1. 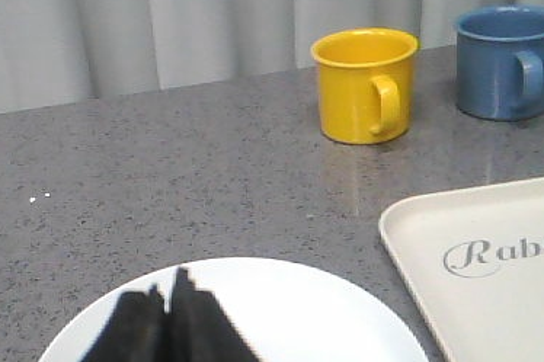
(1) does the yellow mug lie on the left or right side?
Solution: right
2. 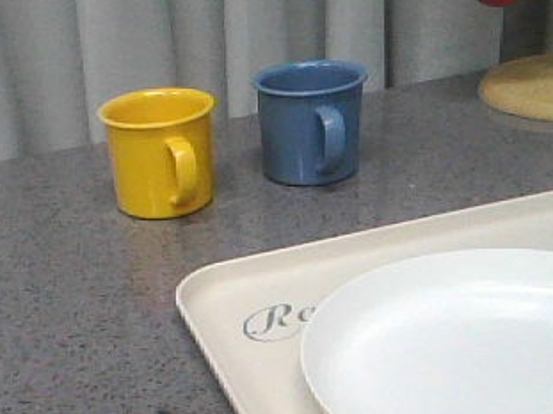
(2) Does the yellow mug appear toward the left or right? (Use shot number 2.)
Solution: left
